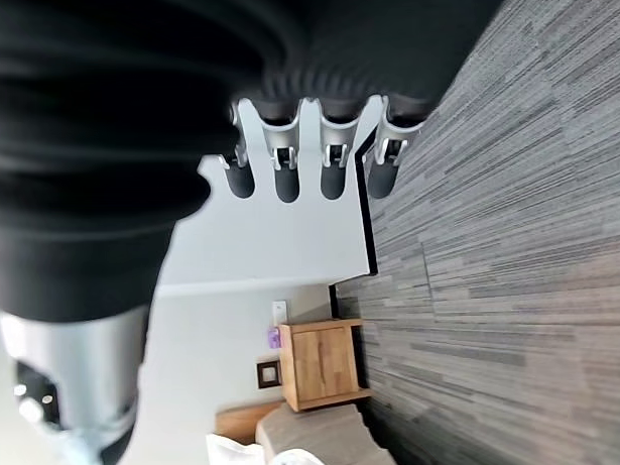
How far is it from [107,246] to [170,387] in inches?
63.23

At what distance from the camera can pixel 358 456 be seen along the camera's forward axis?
40.56 inches

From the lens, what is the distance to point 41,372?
0.250ft

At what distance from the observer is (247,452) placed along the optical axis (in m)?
1.234

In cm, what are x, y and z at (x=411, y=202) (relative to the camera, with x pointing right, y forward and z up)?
(35.1, 112.8, 10.3)

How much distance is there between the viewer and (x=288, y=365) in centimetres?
138.0

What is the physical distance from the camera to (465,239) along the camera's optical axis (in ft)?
3.058

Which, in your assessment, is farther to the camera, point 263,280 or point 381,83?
point 263,280

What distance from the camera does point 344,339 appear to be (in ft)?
4.571

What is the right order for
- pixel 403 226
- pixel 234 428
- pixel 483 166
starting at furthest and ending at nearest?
pixel 234 428 → pixel 403 226 → pixel 483 166

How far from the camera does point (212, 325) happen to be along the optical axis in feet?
4.878

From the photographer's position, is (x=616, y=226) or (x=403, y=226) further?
(x=403, y=226)

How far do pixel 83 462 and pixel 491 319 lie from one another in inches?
37.14

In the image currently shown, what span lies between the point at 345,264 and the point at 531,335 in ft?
2.223

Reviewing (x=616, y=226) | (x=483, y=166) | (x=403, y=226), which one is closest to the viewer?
(x=616, y=226)

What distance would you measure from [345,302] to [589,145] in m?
1.122

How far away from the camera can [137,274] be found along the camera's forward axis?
7.6 cm

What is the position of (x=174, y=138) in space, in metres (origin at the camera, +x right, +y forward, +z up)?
(-0.026, 0.062, 0.018)

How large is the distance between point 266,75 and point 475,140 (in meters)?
0.967

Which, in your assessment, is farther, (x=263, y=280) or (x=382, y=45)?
(x=263, y=280)

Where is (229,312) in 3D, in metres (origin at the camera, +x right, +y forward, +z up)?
(-0.396, 1.522, -0.391)

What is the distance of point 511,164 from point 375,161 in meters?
0.812

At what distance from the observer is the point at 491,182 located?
85.3 centimetres
